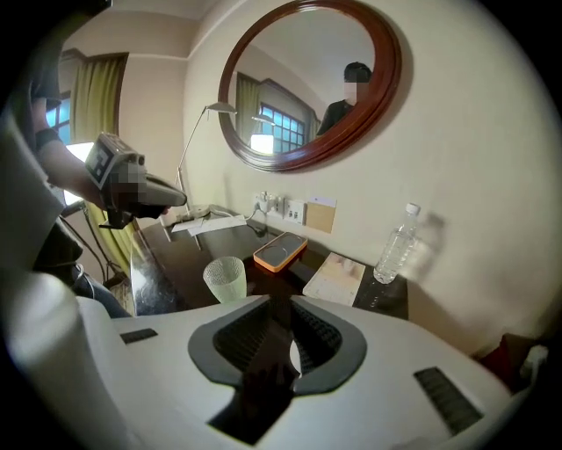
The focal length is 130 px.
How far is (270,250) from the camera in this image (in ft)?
1.35

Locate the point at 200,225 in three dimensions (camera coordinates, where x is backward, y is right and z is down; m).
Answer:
(-0.588, -0.405, -0.013)

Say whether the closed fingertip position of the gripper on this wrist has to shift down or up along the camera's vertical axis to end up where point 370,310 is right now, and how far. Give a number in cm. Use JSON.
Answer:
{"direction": "down", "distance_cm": 13.6}

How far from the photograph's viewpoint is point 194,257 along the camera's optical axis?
0.39 metres

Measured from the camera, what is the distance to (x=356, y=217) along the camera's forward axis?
37.0cm

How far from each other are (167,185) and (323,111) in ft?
1.42

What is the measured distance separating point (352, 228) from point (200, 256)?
50.4 centimetres

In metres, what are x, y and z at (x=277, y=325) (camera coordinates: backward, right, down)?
(-0.226, -0.010, 0.192)

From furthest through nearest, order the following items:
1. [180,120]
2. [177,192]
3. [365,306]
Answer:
[180,120] > [365,306] > [177,192]

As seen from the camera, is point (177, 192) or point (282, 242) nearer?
point (177, 192)

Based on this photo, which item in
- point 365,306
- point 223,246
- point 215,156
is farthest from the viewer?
point 215,156

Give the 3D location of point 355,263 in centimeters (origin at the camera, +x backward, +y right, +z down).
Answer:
(-36.0, 21.5, 10.5)

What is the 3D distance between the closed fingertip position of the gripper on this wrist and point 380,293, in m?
0.33

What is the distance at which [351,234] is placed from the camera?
0.39 m

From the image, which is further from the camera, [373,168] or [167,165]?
[167,165]

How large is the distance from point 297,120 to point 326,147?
146mm

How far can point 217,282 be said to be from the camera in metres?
0.24

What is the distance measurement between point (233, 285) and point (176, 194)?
18.3cm

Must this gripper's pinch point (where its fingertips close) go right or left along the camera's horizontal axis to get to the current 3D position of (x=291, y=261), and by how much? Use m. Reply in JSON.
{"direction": "right", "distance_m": 0.034}

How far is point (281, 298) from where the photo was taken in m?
0.28

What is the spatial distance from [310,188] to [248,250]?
0.970 ft

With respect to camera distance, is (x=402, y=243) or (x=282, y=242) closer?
(x=402, y=243)

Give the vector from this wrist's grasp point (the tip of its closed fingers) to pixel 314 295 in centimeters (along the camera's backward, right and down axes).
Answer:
(-17.2, 7.9, 10.1)

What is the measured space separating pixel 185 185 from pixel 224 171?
795mm

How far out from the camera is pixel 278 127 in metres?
0.41

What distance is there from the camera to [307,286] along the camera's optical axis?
0.981 feet

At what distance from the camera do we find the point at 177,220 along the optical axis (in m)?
0.61
